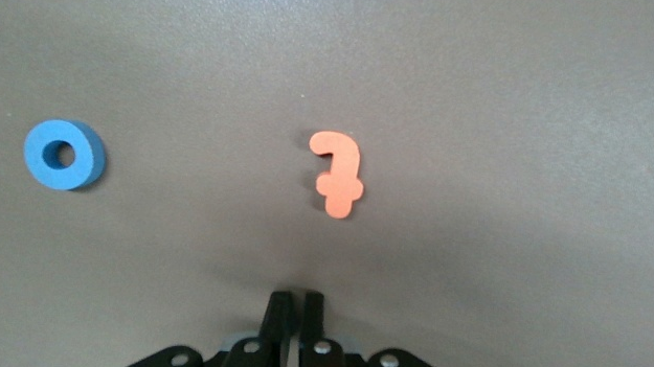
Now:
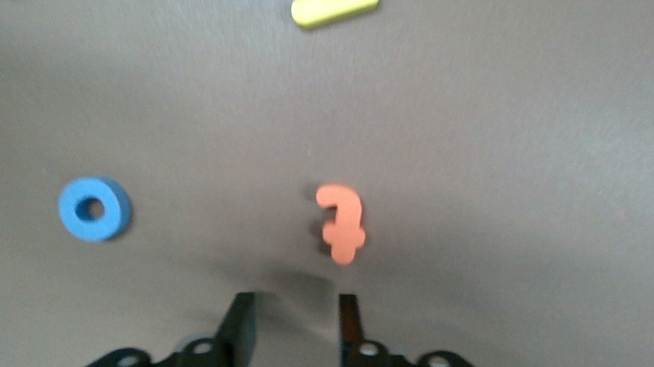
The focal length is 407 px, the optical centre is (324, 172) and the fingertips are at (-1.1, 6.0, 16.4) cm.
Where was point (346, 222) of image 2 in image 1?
[343, 171]
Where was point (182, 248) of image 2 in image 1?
[162, 200]
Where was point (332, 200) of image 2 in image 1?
[327, 147]
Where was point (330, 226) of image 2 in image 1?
[324, 176]
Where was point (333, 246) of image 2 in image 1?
[327, 198]
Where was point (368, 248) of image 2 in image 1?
[366, 202]
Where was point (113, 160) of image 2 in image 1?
[86, 102]
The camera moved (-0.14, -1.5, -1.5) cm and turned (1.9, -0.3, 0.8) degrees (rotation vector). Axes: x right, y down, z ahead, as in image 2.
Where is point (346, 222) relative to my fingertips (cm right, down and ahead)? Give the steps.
Match in image 1: (343, 171)
Lens distortion: small
With the camera's turn undone = (343, 171) rotated by (-1.9, 0.3, -0.8) degrees = (345, 184)
Disparity in y = 184 - 222 = -38 px
Pixels from centre = 184 - 172 = 12 px
Depth = (focal length · move down - pixels from centre · move ahead) / disparity = (407 · (-1.5) - 12 · (-1.5)) / (-38) = (-610.5 - (-18)) / (-38) = -592.5 / (-38) = 15.6 cm
Right of the camera = (x - centre x) · depth / focal length = (346 - 324) · 15.6 / 407 = 0.8 cm
Down from the camera = (y - centre y) · depth / focal length = (222 - 172) · 15.6 / 407 = 1.9 cm
From the fingertips = (right, down, depth) - fingertips = (0.8, 1.9, 15.6) - (-1.1, 6.0, 16.4) = (1.9, -4.1, -0.8) cm
Between the fingers? no
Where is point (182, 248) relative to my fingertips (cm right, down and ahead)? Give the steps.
Match in image 1: (162, 200)
Lens distortion: small
With the camera's turn undone = (162, 200) rotated by (-1.9, 0.3, -0.8) degrees = (164, 216)
Disparity in y = 216 - 248 = -32 px
Pixels from centre = 216 - 172 = 44 px
Depth = (focal length · move down - pixels from centre · move ahead) / disparity = (407 · (-1.5) - 44 · (-1.5)) / (-32) = (-610.5 - (-66)) / (-32) = -544.5 / (-32) = 17.0 cm
Right of the camera = (x - centre x) · depth / focal length = (182 - 324) · 17.0 / 407 = -5.9 cm
Down from the camera = (y - centre y) · depth / focal length = (248 - 172) · 17.0 / 407 = 3.2 cm
From the fingertips = (right, down, depth) - fingertips = (-5.9, 3.2, 17.0) - (-1.1, 6.0, 16.4) = (-4.8, -2.8, 0.6) cm
Between the fingers? no
